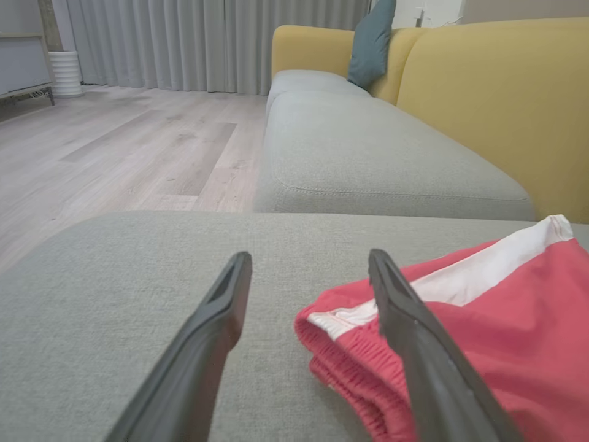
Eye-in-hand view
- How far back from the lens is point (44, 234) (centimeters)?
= 93.3
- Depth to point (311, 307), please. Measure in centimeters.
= 17.5
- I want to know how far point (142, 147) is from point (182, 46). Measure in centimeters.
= 215.3
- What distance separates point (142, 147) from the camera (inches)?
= 65.7
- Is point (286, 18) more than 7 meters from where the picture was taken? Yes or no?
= no
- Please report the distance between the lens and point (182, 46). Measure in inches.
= 127.3
